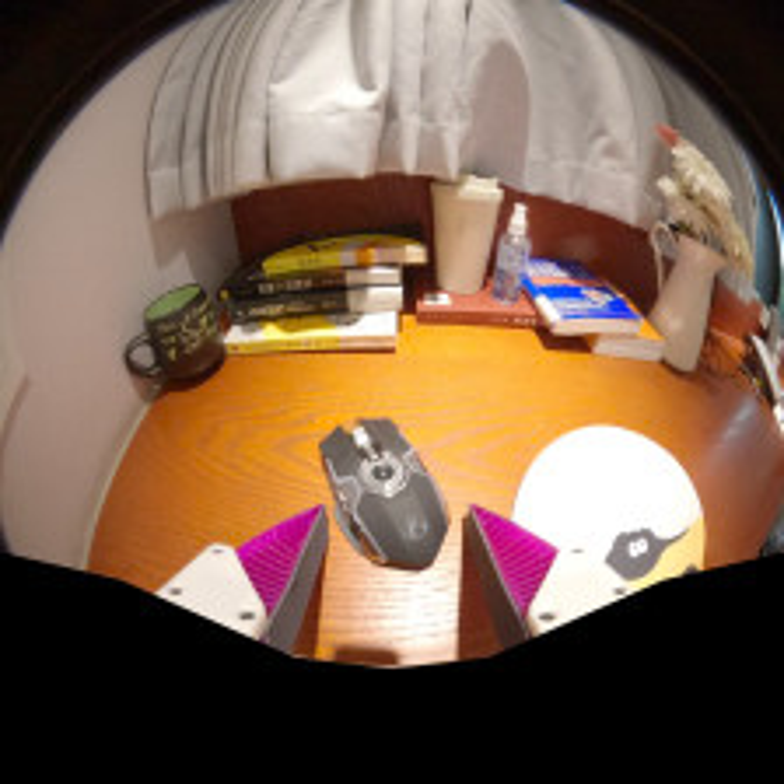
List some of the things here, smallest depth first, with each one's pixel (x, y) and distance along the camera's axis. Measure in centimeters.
- black computer mouse: [390, 509], 17.4 cm
- black mug: [187, 341], 27.0 cm
- beige tumbler cup: [463, 211], 31.4 cm
- book: [649, 344], 32.0 cm
- clear spray bottle: [512, 250], 32.9 cm
- book: [358, 330], 33.1 cm
- book: [358, 299], 34.3 cm
- book: [572, 299], 34.7 cm
- book: [341, 250], 34.8 cm
- book: [250, 281], 35.0 cm
- book: [435, 306], 37.8 cm

